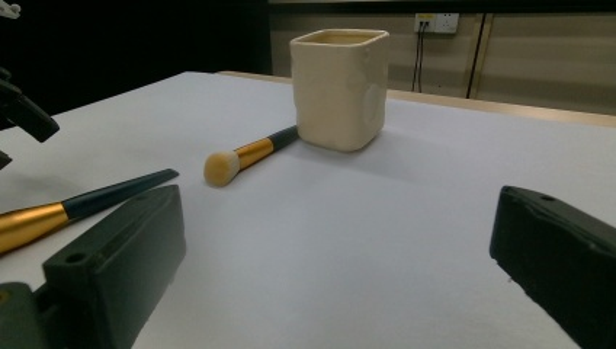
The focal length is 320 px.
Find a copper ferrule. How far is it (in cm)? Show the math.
Position in the image: (26, 223)
Edge pixels: (24, 210), (35, 238)
Size in the image = sqrt((35 - 24)**2 + (238 - 210)**2) = 30 px
Physical size ~ 2.3 cm
Distance = focal length * physical size / size in the image = 320 * 2.3 / 30 = 24.5 cm
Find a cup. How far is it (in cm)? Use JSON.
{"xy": [339, 55], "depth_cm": 27.5}
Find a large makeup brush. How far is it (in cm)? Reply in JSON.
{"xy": [225, 163], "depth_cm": 28.9}
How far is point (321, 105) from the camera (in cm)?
31.0
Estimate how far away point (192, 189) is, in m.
0.294
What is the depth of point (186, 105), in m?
0.496
